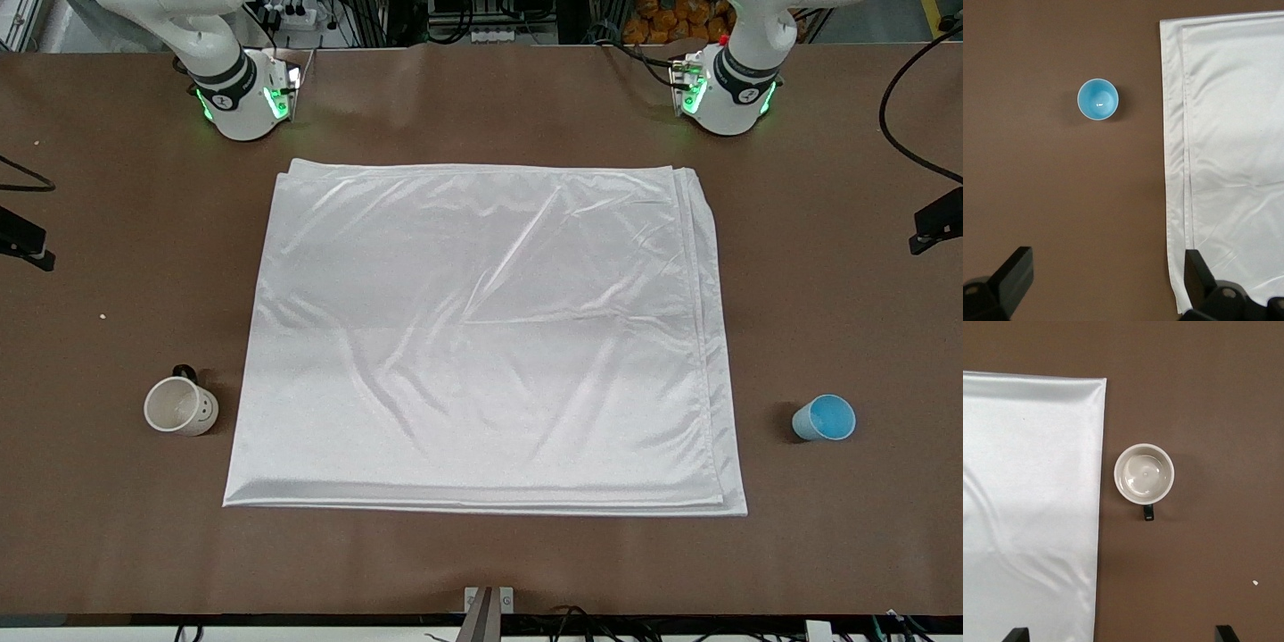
Depth-wise, along the approach, the white mug located at [1143, 473] lies in front of the fingers by 425mm.
To face the white mug located at [1143, 473] head-on, the hand should translate 15mm right and 90mm up.
